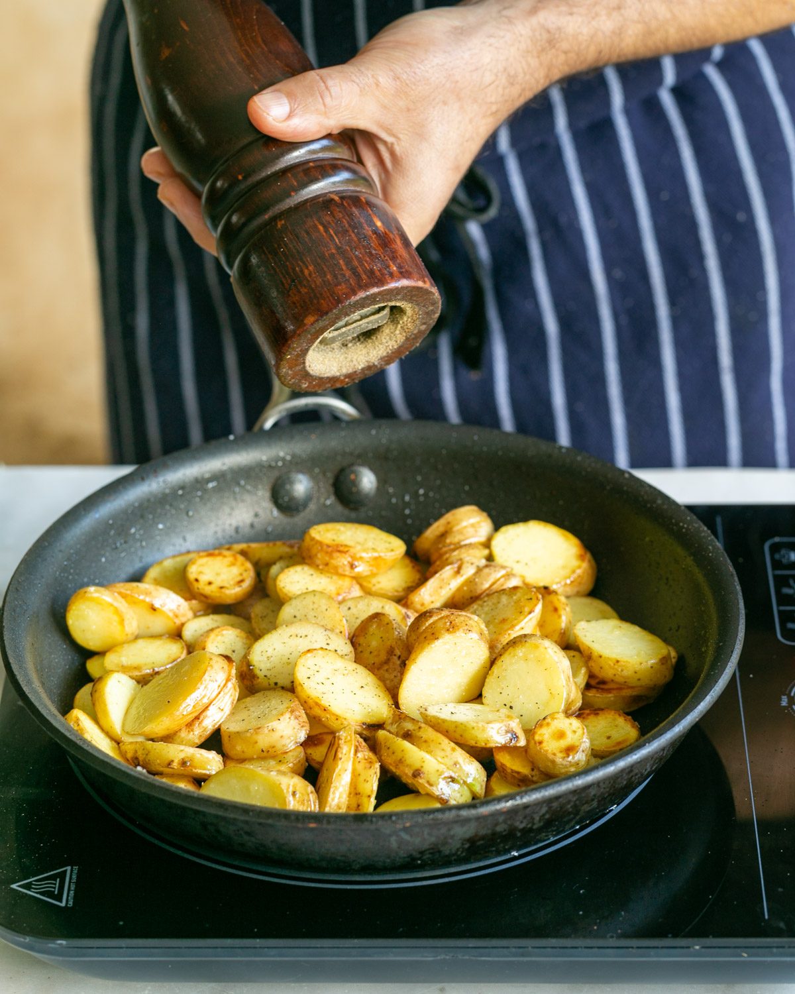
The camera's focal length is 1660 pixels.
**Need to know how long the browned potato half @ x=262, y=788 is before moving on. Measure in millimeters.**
42 mm or so.

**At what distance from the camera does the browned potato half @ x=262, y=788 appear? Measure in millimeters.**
Maybe 618 mm.

